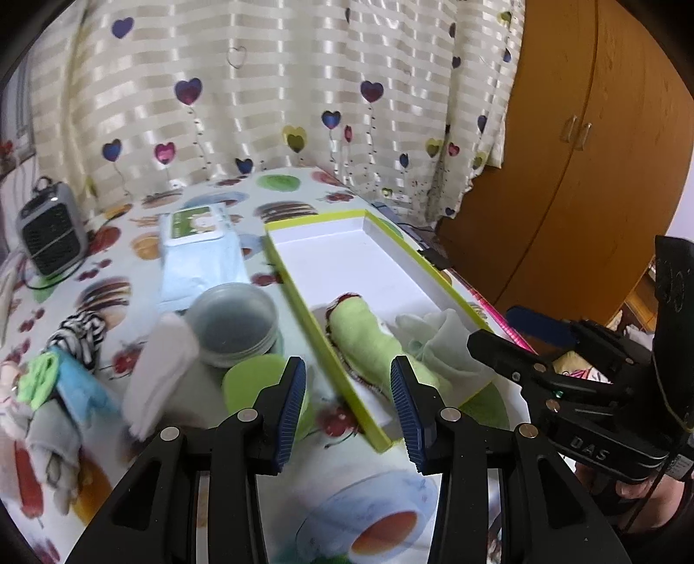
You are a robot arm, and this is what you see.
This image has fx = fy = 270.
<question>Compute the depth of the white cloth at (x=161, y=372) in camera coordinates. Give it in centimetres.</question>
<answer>The distance from the camera to the white cloth at (x=161, y=372) is 13.0 centimeters.</answer>
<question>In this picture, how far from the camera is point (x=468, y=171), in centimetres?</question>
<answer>The z-distance from the camera to point (x=468, y=171) is 77.6 centimeters.</answer>
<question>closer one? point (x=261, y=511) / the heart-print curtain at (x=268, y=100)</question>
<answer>Between point (x=261, y=511) and the heart-print curtain at (x=268, y=100), the one more in the foreground is point (x=261, y=511).</answer>
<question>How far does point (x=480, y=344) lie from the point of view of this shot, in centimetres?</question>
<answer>The camera's distance to point (x=480, y=344) comes out to 14.2 centimeters.</answer>
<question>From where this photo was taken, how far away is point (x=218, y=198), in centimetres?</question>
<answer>In this image, the depth of point (x=218, y=198) is roughly 42.9 centimeters.</answer>
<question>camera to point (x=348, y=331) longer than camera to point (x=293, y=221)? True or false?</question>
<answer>false</answer>
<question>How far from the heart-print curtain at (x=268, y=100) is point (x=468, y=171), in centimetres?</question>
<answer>The real-world distance between point (x=468, y=171) and the heart-print curtain at (x=268, y=100) is approximately 66.9 centimeters.</answer>
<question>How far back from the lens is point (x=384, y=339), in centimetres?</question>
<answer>As far as I can tell, point (x=384, y=339) is 18.4 centimeters from the camera.</answer>
